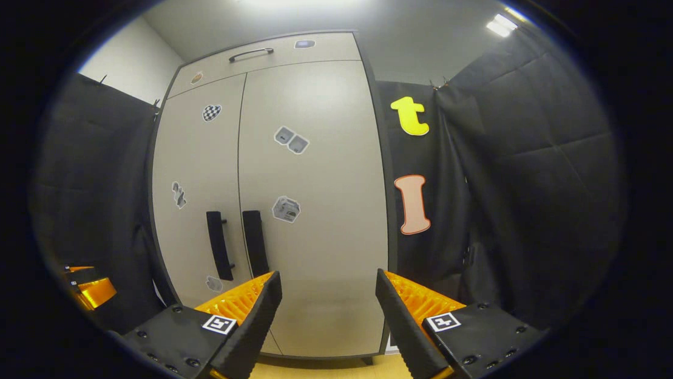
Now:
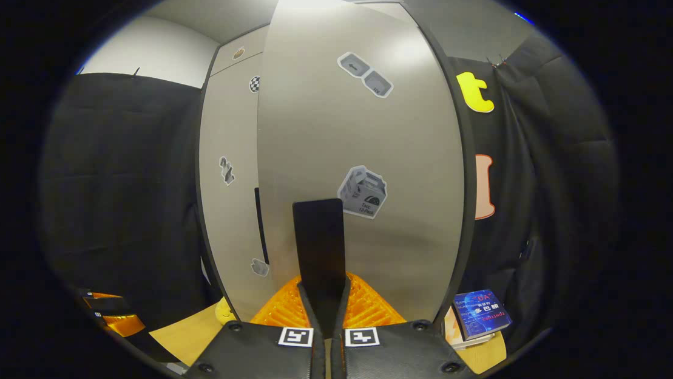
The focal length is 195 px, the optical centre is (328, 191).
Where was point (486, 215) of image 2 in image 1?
[422, 229]
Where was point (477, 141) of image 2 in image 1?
[405, 165]
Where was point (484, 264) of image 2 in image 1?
[428, 273]
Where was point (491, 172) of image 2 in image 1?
[424, 190]
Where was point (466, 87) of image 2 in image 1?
[403, 112]
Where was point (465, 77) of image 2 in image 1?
[403, 102]
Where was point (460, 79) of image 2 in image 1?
[398, 105]
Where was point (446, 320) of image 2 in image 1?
hidden
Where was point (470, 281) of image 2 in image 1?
hidden
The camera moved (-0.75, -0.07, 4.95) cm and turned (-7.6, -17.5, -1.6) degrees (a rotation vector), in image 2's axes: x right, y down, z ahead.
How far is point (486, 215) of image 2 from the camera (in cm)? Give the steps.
Match in image 1: (422, 229)
Lens distortion: too large to triangulate
Depth by eye ≈ 66.2 cm
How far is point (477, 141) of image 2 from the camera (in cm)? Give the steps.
Match in image 1: (405, 165)
Lens distortion: too large to triangulate
Depth by eye ≈ 66.5 cm
